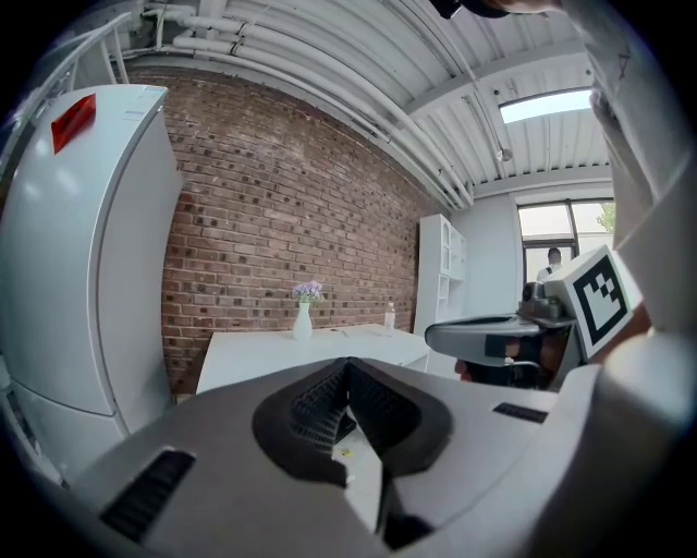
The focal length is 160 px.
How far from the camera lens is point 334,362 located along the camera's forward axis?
0.334 ft

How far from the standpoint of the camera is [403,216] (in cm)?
170.6

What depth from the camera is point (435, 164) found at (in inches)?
66.72

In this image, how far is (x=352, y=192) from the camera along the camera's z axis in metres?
1.276

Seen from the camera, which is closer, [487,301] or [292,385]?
[292,385]

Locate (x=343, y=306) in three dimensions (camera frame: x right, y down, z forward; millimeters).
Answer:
(-31, 220, 1241)

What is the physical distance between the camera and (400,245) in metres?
1.662

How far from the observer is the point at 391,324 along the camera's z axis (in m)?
1.032

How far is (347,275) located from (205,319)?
3.183 feet

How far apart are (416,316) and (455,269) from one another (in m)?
0.880

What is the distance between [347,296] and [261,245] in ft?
2.328

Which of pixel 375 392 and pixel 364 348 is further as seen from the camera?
pixel 364 348

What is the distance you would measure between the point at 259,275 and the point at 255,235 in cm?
22.7

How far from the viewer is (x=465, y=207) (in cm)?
241.4

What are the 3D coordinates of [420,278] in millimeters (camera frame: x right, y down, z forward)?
(818, 5, 1753)

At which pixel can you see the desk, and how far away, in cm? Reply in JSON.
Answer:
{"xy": [310, 347], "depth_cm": 77.1}

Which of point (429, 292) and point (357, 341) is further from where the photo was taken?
point (429, 292)

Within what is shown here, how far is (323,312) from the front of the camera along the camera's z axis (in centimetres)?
113.8
